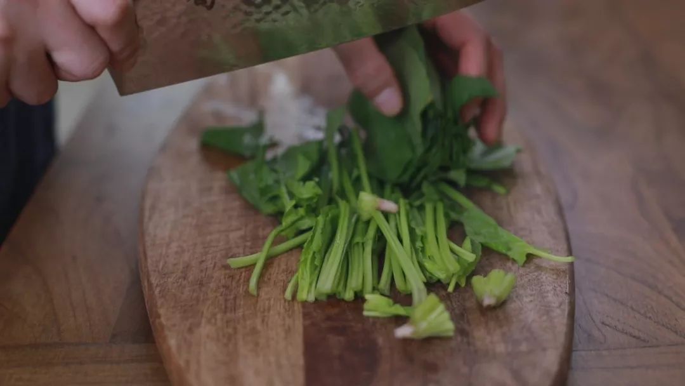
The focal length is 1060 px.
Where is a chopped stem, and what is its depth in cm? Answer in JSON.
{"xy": [403, 259], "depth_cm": 54.9}
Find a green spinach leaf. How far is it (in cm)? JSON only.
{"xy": [236, 139], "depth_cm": 66.0}
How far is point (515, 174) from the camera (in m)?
0.638
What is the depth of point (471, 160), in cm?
63.3
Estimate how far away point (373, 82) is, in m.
0.605
